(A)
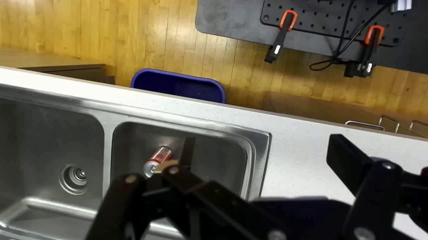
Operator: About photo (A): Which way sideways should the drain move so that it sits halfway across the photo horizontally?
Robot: right
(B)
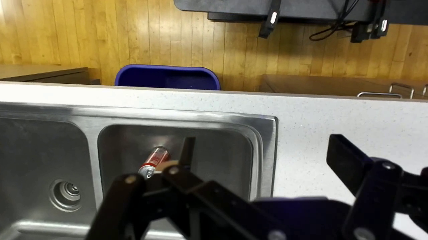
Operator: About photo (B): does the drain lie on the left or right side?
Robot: left
